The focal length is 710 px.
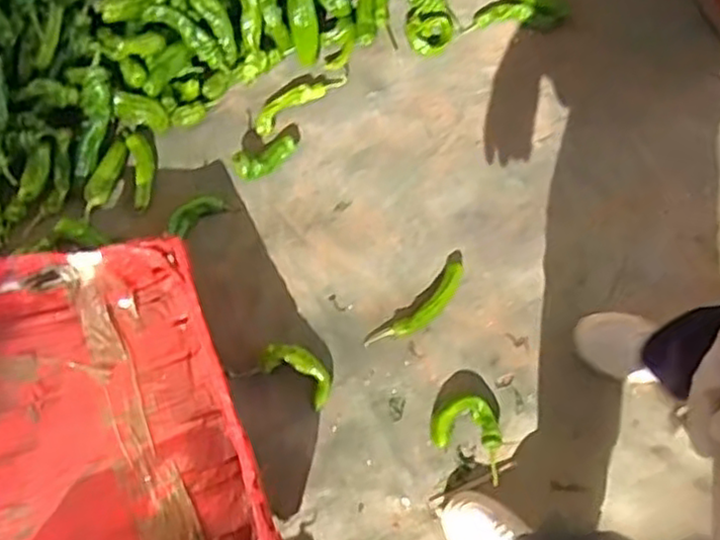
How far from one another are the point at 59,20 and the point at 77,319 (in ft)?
1.545

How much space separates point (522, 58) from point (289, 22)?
425 millimetres

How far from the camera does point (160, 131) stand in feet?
3.983

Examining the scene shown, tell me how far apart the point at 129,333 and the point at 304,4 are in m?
0.613

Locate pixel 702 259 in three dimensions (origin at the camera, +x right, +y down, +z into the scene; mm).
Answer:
(569, -18, 1215)

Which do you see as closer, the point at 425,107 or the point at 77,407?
the point at 77,407

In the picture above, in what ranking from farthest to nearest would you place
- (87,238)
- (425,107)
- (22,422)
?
(425,107), (87,238), (22,422)

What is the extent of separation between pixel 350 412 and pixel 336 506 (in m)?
0.144

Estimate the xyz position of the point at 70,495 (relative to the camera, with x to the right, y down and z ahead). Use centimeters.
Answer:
(-41.4, 32.2, 99.0)

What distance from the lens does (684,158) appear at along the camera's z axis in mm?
1263

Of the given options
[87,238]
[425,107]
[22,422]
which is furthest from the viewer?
[425,107]

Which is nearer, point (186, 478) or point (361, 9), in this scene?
point (186, 478)

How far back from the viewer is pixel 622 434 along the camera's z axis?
44.27 inches

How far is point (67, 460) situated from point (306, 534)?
0.373m

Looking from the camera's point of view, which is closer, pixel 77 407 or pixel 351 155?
pixel 77 407

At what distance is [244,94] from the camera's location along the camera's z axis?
1.251 meters

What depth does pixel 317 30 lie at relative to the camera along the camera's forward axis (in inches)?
48.84

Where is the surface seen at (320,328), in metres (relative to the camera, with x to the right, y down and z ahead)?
(-0.066, 0.095, 1.154)

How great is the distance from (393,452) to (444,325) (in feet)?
0.725

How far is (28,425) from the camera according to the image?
101.1cm

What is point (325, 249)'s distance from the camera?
1.193m

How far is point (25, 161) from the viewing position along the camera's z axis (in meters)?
1.132

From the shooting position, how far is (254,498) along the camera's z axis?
90.1 centimetres
